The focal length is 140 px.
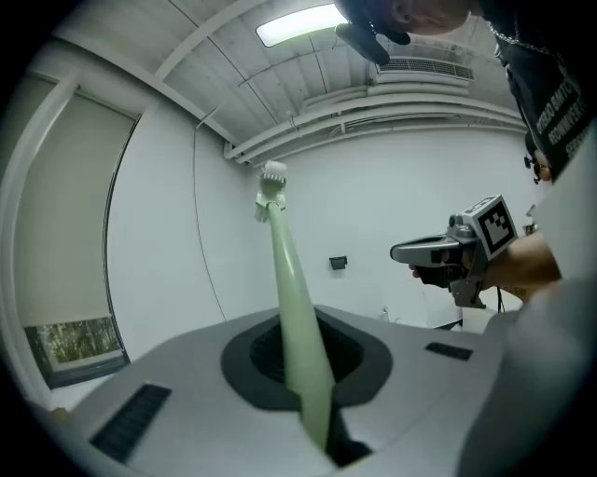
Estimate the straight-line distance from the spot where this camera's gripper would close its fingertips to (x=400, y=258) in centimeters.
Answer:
17.8

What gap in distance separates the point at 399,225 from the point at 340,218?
65.4cm

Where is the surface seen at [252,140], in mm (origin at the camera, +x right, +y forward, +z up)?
(-542, 1384, 1129)

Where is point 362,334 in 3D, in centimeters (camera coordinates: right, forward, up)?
(3.5, 6.6, -5.4)

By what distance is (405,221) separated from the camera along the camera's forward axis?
1.309 metres

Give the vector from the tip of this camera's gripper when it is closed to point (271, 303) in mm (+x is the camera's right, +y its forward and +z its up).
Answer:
(-368, 1612, -803)

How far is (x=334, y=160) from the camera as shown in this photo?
5.239ft

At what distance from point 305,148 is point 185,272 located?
1926 millimetres

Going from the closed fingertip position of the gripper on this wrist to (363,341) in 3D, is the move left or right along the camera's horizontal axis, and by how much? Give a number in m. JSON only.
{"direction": "right", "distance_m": 0.025}

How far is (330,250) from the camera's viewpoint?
1.554 meters

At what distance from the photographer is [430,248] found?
0.156 metres

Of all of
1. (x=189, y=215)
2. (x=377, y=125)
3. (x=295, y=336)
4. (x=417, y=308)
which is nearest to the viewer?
(x=295, y=336)

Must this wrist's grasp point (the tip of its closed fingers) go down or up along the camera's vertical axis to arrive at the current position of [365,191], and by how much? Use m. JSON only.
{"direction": "up", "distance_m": 0.582}

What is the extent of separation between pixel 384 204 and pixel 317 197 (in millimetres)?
771

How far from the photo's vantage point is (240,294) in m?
1.470

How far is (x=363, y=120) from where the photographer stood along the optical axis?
136.0 centimetres

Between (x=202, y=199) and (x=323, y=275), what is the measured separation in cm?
151.4

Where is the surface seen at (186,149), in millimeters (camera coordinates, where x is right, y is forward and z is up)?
(-1118, 1026, 876)

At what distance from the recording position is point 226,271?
136.1cm

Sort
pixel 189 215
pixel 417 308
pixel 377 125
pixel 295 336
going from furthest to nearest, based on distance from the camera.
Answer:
pixel 377 125, pixel 417 308, pixel 189 215, pixel 295 336

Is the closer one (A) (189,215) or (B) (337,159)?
(A) (189,215)

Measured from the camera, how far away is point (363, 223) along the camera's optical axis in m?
1.459

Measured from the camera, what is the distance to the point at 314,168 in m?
1.669

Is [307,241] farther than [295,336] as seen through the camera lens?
Yes

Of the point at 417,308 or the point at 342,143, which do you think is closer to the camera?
the point at 417,308

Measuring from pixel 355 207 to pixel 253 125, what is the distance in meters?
1.640

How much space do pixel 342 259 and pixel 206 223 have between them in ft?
4.662
